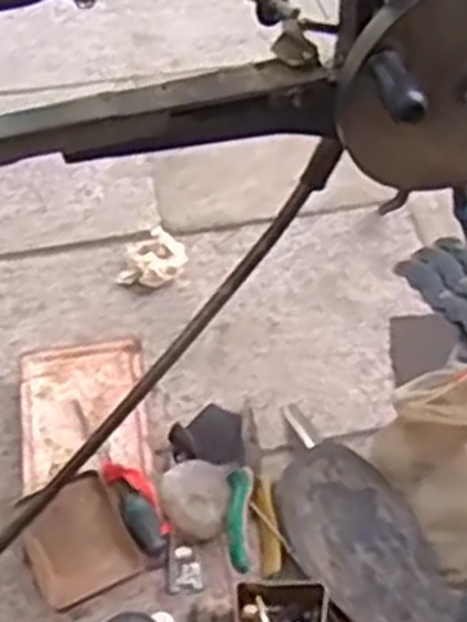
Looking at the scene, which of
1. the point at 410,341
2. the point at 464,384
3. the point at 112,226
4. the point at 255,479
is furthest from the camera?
the point at 112,226

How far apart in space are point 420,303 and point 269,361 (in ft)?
0.599

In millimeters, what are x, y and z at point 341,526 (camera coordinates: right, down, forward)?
(100, 197, 879)

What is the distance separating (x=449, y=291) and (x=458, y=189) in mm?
378

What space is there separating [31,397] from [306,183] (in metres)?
0.420

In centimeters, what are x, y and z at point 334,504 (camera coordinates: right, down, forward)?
(9.4, 18.0, 88.9)

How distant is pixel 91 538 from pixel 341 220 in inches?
19.15

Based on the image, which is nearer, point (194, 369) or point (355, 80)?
point (355, 80)

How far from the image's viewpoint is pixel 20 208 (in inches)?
45.57

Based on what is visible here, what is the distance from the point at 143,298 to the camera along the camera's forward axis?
42.44 inches

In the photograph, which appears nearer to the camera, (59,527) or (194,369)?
(59,527)

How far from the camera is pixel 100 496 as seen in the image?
34.71 inches

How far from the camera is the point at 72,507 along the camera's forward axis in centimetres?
88.4

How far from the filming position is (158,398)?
1.006m

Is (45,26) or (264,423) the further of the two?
(45,26)

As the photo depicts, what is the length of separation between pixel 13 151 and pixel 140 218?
58.4 centimetres

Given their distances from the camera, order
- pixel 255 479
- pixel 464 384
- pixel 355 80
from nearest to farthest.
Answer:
1. pixel 355 80
2. pixel 464 384
3. pixel 255 479

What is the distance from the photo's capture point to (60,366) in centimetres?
98.4

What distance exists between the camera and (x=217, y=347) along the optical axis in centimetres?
104.3

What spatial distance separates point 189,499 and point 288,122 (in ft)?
1.386

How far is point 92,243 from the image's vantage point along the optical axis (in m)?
1.129

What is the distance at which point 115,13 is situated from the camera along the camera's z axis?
1443mm

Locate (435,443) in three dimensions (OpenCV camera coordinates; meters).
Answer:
(0.186, 0.122, 0.870)
